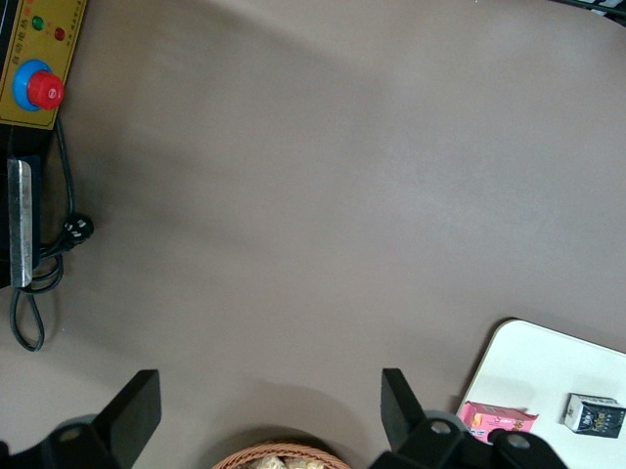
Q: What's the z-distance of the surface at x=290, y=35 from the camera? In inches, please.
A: 18.8 in
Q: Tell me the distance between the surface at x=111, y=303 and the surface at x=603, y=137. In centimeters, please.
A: 71.2 cm
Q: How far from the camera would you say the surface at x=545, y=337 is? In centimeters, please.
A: 53.9 cm
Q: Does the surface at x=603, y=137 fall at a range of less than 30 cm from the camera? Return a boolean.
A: false
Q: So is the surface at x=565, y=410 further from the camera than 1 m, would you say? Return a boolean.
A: false
